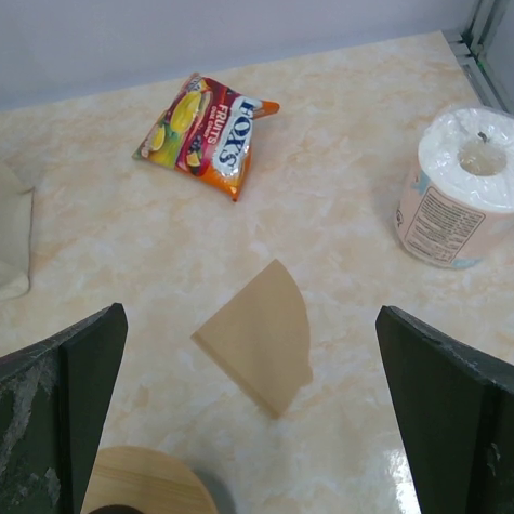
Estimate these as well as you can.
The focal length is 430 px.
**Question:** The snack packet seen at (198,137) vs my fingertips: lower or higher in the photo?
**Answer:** higher

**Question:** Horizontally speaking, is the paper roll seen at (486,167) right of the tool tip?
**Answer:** yes

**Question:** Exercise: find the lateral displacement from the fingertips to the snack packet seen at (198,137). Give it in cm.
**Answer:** 6.6 cm to the left

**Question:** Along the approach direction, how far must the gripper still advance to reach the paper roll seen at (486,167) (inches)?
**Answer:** 7.7 in

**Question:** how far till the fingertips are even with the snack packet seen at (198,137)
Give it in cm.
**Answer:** 33.0 cm

